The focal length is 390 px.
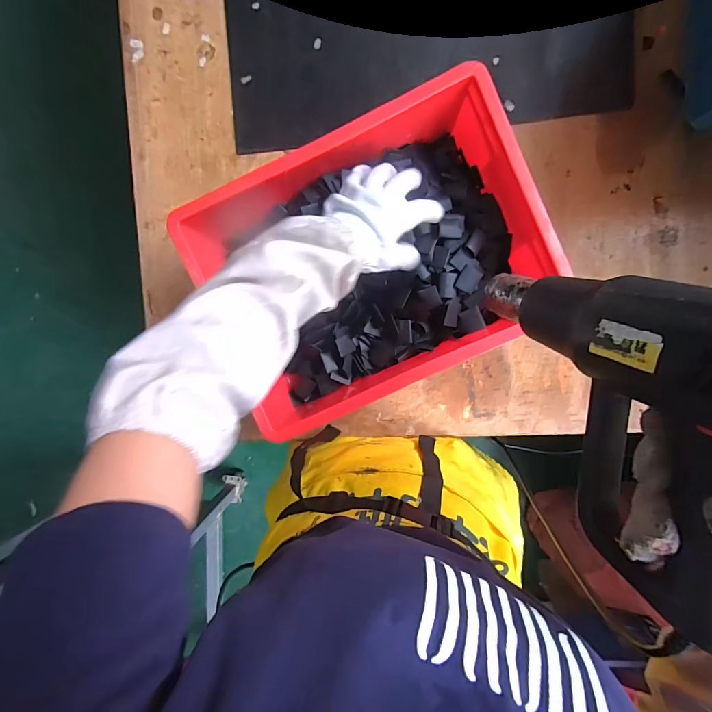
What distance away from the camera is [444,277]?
0.515m

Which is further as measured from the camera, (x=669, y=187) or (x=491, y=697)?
(x=669, y=187)

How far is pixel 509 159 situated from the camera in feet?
1.454

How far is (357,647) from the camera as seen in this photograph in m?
0.184

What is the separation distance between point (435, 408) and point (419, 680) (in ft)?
1.457

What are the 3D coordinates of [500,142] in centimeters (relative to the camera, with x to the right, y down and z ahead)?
(16.4, -24.2, 44.4)

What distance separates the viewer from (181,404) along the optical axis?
26.3 centimetres

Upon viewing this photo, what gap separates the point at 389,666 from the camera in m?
0.185

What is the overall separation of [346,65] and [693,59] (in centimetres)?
47.7

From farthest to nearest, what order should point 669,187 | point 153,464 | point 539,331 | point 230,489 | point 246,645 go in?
point 230,489 → point 669,187 → point 539,331 → point 153,464 → point 246,645

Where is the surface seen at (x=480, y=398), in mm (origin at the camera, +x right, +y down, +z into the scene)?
(193, 65, 607)

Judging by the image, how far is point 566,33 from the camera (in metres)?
0.562

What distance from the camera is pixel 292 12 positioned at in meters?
0.563

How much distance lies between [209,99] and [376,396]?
1.683 ft

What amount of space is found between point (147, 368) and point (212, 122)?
49.6cm

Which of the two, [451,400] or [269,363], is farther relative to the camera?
[451,400]

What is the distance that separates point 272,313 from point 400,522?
22.6 centimetres

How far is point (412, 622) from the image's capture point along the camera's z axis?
0.657ft

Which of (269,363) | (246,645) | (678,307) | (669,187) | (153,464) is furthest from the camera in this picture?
(669,187)

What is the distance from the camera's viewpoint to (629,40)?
0.551 m

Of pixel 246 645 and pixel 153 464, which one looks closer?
pixel 246 645

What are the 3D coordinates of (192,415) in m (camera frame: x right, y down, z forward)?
(-0.113, 0.041, 0.269)

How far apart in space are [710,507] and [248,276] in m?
0.323
